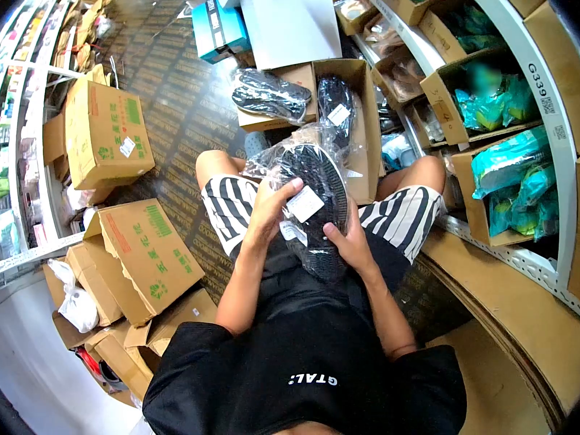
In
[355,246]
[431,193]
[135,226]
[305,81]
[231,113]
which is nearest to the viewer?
[355,246]

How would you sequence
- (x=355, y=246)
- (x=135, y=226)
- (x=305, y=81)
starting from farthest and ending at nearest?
(x=135, y=226), (x=305, y=81), (x=355, y=246)

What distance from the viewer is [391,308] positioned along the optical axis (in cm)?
37.6

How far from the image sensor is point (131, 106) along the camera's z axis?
1042mm

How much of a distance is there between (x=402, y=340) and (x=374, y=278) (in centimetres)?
16.1

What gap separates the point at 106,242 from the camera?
28.54 inches

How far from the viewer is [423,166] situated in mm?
508

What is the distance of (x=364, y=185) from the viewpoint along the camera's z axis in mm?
694

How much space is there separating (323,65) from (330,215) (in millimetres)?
486

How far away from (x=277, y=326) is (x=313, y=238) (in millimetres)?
187

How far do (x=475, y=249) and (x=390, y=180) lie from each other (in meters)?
0.350

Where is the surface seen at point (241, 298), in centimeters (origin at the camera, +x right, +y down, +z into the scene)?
(-9.0, 14.9, 38.9)

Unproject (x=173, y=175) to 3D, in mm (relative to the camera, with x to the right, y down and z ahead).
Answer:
(-661, -238, 1130)

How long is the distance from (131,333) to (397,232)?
1232 mm

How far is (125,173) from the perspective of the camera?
3.071 ft

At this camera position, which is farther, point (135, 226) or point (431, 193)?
point (135, 226)

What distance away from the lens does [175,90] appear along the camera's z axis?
1046 mm

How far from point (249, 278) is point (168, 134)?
3.643ft

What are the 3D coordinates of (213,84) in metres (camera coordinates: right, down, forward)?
(-0.415, -0.731, 1.012)

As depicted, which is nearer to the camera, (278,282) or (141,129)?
(278,282)

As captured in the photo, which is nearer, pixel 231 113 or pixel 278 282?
pixel 278 282

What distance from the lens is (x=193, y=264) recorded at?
3.818 feet

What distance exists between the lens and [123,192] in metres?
1.224
